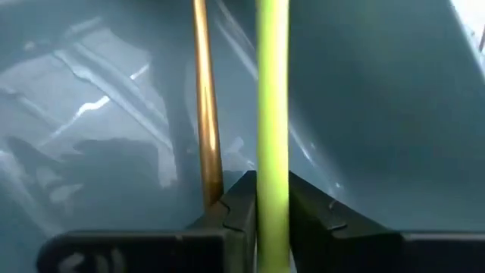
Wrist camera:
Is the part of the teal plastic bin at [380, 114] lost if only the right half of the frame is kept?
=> no
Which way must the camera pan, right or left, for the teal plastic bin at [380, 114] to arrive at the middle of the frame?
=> right
